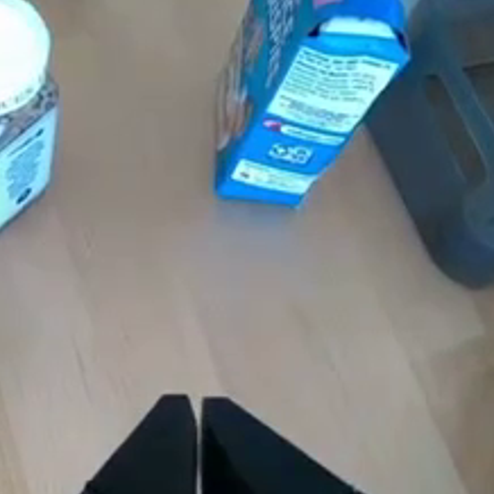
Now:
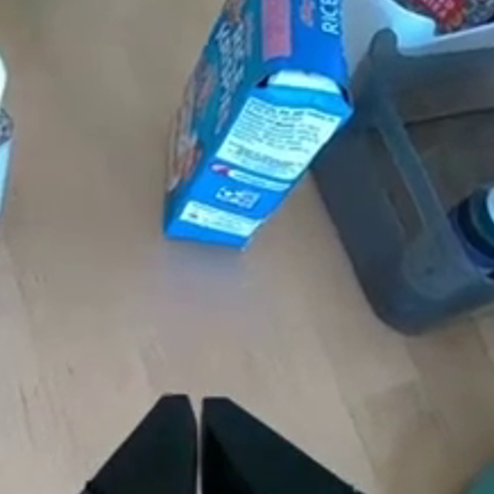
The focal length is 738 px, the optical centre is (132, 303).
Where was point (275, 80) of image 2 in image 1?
[327, 28]
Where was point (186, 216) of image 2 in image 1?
[238, 175]
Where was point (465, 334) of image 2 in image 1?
out of view
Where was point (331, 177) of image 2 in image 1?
[388, 128]
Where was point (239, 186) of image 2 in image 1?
[292, 142]
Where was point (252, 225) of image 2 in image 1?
[306, 182]
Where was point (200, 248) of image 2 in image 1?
[252, 207]
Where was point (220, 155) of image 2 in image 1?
[272, 110]
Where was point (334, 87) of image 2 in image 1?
[389, 32]
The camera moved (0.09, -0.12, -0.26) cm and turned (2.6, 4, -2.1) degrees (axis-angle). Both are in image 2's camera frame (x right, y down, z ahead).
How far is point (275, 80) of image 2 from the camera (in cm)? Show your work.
In image 1: (327, 28)
Lens distortion: small
Without the rotation = (327, 28) rotated by (-2.6, -4, 2.1) degrees = (279, 76)
Disparity in x = 279 - 275 = 4 px, too small to triangulate
Depth by eye ~ 25.9 cm
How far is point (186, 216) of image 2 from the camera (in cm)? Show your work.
In image 1: (238, 175)
Lens distortion: small
Without the rotation = (238, 175) rotated by (-2.6, -4, 2.1) degrees = (189, 213)
Disparity in x = 189 - 186 = 3 px, too small to triangulate
Depth by eye ~ 34.6 cm
